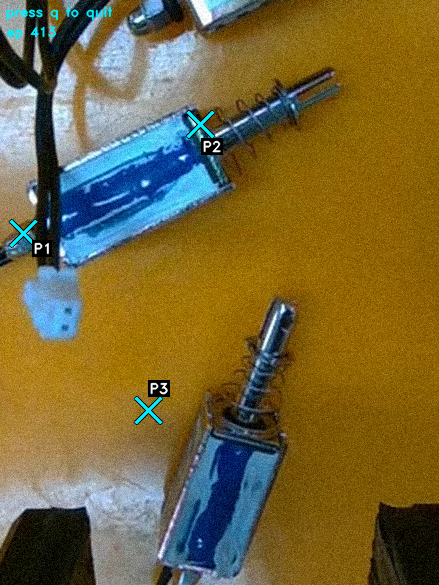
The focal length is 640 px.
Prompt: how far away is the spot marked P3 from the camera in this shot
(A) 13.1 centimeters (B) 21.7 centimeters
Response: A

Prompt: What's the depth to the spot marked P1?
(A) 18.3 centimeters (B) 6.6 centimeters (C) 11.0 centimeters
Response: C

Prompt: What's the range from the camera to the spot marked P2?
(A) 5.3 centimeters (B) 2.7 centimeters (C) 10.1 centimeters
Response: C

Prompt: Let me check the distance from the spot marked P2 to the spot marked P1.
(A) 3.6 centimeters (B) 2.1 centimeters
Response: A

